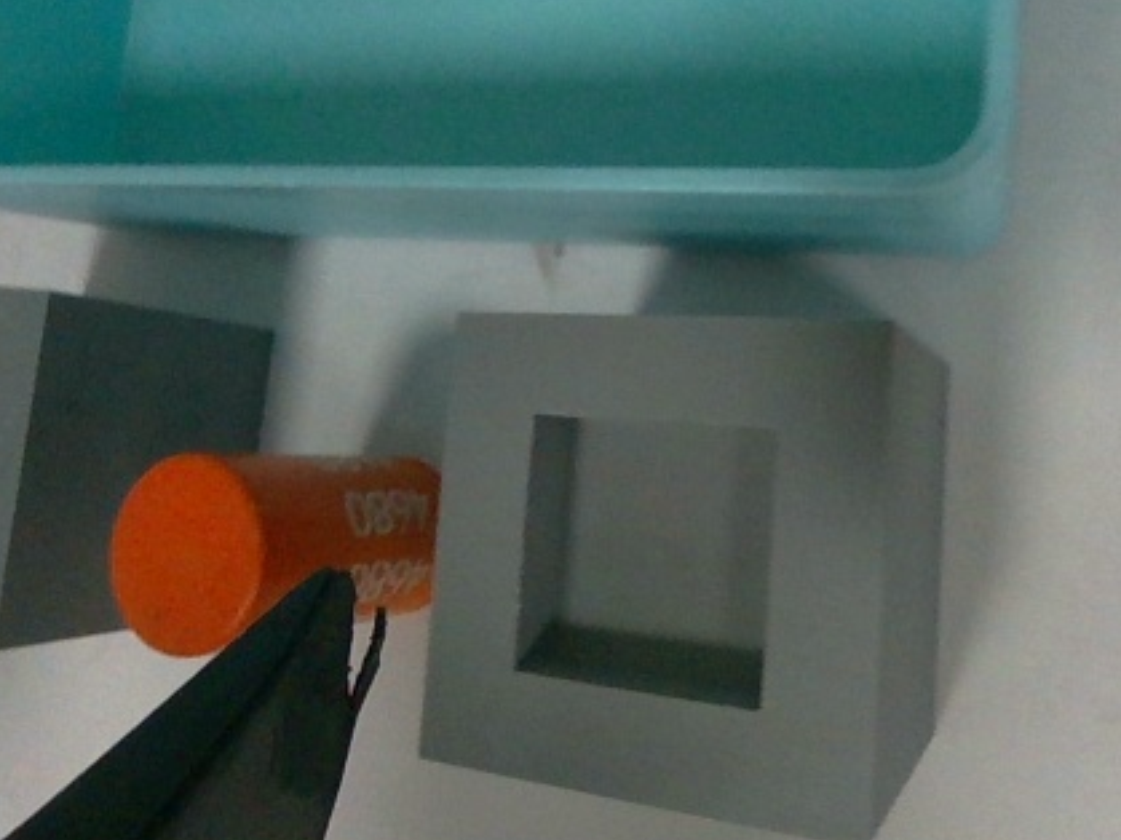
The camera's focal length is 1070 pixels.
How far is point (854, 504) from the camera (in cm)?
18.3
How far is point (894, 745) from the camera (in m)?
0.196
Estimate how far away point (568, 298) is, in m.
0.303
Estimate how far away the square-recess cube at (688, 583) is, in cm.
19.0
